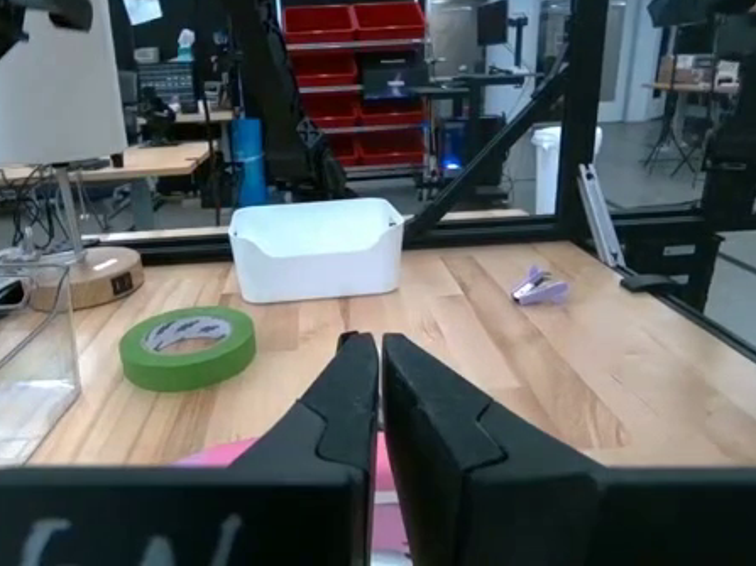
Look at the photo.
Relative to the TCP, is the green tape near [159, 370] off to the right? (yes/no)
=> no
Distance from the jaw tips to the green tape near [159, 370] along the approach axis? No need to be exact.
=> 0.30 m more.
